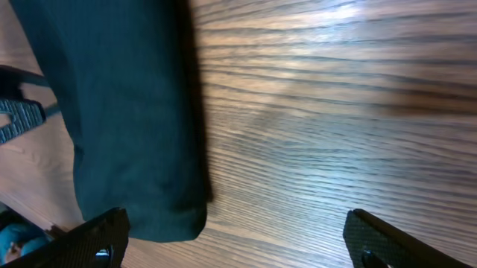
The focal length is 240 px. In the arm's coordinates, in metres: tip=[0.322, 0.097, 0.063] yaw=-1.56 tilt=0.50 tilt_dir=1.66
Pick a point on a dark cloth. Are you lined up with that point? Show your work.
Dark cloth: pixel (103, 42)
Spot straight below the gripper: (292, 142)
Error right in the image ≈ -0.121 m
Error up in the image ≈ 0.056 m
Image right, in the arm's axes = (cos(yaw), sin(yaw)) = (cos(-1.56), sin(-1.56)) = (0.011, -1.000)
Image up, in the arm's axes = (-sin(yaw), cos(yaw)) = (1.000, 0.011)
Move = error right × image right + error up × image up = -0.121 × (0.011, -1.000) + 0.056 × (1.000, 0.011) = (0.055, 0.122) m
Target = tip + move = (0.322, 0.097) + (0.055, 0.122) = (0.377, 0.219) m
Distance to move = √(0.055² + 0.122²) = 0.134 m
Lined up (within 0.02 m)? 0.134 ≥ 0.02, so no
